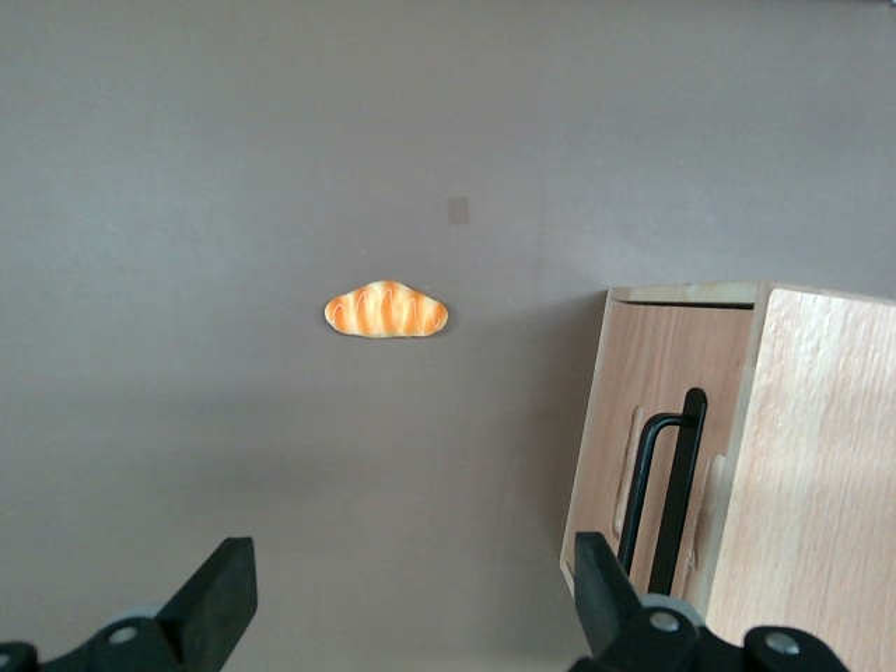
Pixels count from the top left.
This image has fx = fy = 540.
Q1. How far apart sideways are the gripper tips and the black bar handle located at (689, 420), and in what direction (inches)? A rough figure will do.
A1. Right by 7in

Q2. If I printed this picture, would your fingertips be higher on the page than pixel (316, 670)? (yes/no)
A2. Yes

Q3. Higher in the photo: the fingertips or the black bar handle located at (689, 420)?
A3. The black bar handle located at (689, 420)

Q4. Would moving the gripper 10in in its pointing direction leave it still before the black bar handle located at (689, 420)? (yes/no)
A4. No

